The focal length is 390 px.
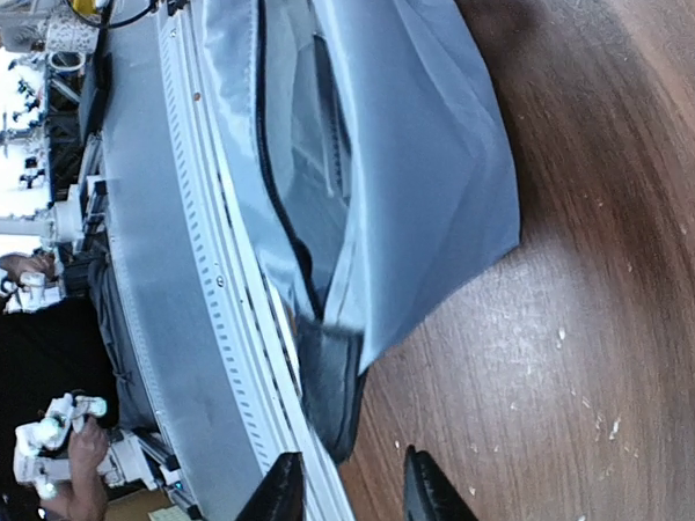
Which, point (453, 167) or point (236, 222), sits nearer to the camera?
point (453, 167)

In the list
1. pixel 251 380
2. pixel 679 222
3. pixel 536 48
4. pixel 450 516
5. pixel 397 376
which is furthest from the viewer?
pixel 251 380

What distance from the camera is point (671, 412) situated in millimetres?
111

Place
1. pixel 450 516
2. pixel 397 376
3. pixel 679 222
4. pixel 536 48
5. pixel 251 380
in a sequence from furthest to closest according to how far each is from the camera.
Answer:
pixel 251 380
pixel 397 376
pixel 536 48
pixel 679 222
pixel 450 516

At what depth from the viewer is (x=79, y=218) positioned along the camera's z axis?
84.3 cm

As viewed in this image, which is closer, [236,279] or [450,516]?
[450,516]

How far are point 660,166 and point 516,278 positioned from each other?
7.6 cm

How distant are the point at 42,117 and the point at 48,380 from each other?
3.03 meters

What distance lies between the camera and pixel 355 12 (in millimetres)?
81

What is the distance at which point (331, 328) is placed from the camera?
86mm

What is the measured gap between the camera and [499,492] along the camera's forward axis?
0.572ft

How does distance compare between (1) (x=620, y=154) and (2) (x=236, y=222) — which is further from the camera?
(2) (x=236, y=222)

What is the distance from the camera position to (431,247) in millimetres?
87

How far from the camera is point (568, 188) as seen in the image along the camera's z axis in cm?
13.4

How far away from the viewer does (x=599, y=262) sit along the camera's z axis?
0.424 feet

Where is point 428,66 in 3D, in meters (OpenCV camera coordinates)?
(0.023, -0.055, 0.100)

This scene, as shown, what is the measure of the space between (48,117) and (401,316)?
12.562 ft

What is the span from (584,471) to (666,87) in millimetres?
164

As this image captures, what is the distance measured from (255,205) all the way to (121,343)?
2.974ft

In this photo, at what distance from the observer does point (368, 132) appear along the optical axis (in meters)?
0.08

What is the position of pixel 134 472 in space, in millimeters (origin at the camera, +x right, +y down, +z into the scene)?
(-541, 542, 800)

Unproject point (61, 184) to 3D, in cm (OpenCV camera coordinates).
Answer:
(-252.8, -66.9, 280.4)

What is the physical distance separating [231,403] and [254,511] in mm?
347
